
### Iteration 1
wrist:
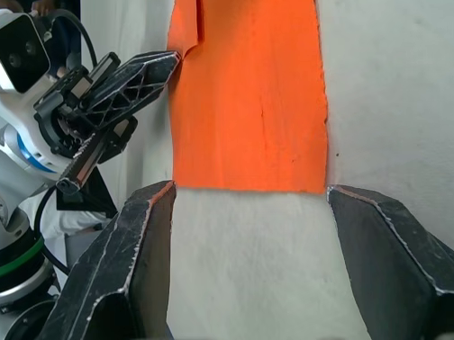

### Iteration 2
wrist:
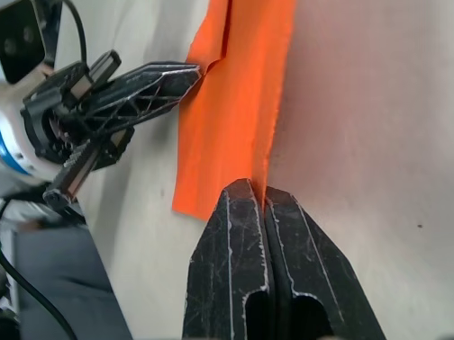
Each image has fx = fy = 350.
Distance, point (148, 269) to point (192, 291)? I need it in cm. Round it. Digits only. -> 20
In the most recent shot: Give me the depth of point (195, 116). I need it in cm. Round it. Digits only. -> 21
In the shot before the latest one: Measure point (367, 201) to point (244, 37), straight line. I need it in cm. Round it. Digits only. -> 10
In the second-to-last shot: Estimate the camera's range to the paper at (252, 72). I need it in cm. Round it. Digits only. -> 15
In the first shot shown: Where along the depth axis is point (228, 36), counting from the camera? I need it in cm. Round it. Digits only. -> 16
